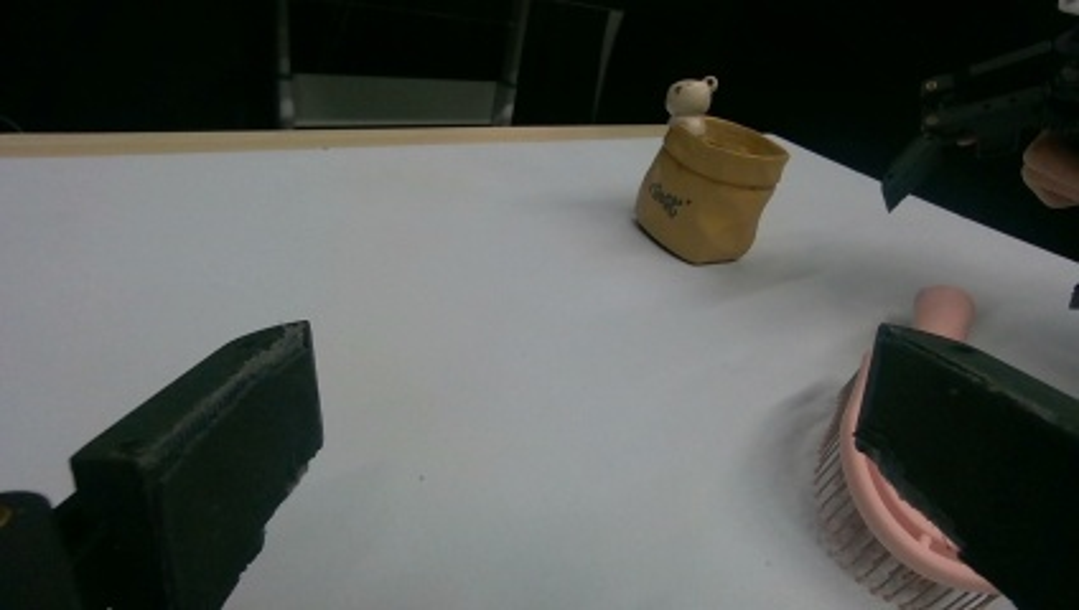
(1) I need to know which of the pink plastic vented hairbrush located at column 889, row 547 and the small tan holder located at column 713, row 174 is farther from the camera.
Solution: The small tan holder.
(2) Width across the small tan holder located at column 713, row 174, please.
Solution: Approximately 7.4 cm.
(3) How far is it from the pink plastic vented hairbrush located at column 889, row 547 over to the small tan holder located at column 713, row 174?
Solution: Roughly 22.1 cm in a straight line.
